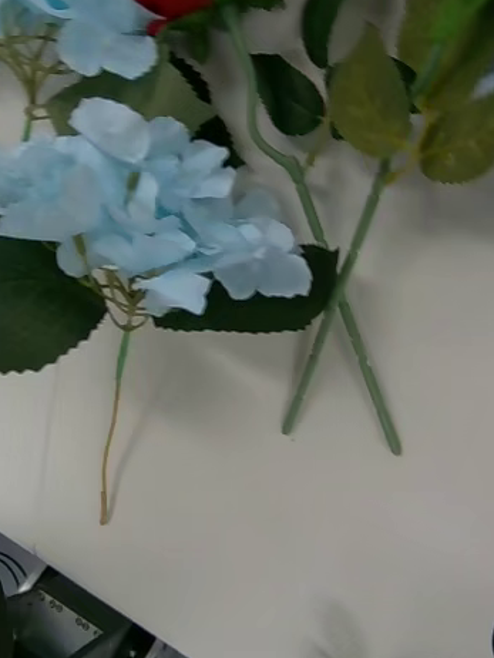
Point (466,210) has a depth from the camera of 26.8 cm.
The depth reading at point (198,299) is 22.2 cm.
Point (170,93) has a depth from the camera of 26.7 cm.
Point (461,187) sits 26.5 cm from the camera.
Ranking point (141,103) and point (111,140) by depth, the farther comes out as point (141,103).
